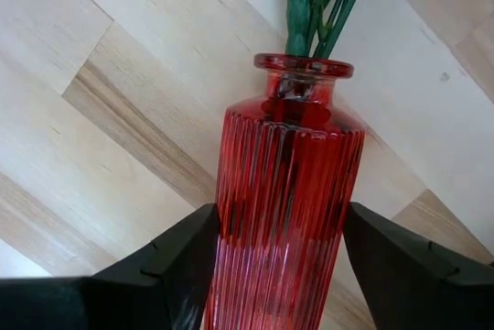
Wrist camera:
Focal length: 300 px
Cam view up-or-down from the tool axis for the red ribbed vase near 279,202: Up.
